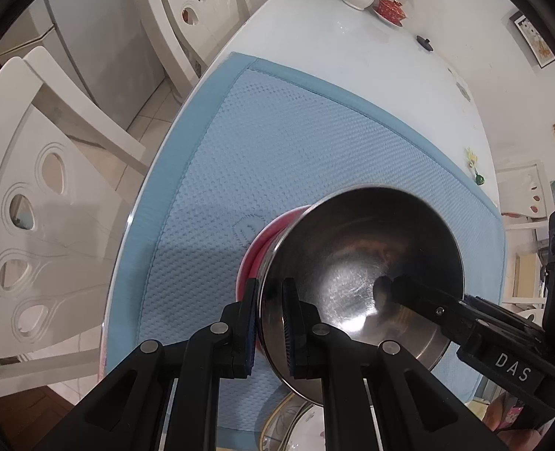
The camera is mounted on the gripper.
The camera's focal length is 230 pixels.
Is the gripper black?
Yes, the gripper is black.
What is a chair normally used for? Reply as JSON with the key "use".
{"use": "sitting"}
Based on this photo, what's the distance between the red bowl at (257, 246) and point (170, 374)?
10.0cm
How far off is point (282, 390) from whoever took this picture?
20.1cm
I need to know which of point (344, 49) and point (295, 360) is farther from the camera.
Point (344, 49)
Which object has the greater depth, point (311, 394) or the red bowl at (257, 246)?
The red bowl at (257, 246)
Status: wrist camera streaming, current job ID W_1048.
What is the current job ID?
The current job ID is W_1048.
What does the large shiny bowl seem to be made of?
Shiny metal, likely stainless steel
